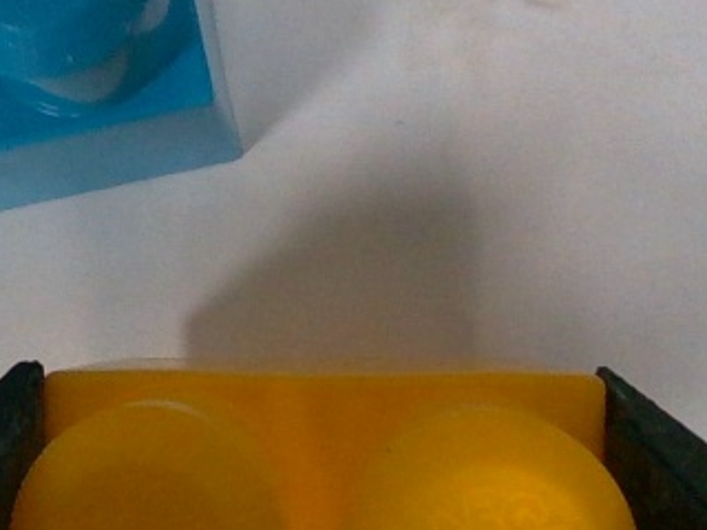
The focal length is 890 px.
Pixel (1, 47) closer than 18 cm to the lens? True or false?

True

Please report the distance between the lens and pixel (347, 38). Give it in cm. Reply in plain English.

Its depth is about 15.8 cm.

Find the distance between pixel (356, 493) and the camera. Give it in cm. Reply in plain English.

The camera is 8.3 cm from pixel (356, 493).

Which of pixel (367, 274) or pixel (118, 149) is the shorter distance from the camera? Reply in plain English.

Going with pixel (118, 149).

